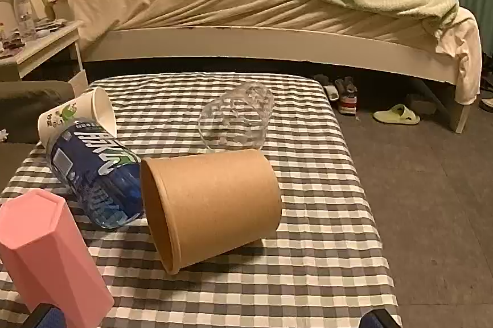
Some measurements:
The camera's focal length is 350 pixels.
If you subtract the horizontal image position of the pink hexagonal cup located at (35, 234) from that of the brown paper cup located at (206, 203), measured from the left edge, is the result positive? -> yes
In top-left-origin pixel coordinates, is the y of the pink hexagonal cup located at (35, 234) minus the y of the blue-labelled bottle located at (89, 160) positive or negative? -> positive
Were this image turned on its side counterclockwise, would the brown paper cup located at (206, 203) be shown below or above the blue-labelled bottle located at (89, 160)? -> above
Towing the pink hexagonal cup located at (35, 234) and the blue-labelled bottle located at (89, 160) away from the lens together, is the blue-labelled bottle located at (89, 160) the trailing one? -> no
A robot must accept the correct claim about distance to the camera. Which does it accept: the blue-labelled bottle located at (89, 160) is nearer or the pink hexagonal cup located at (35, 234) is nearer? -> the pink hexagonal cup is nearer
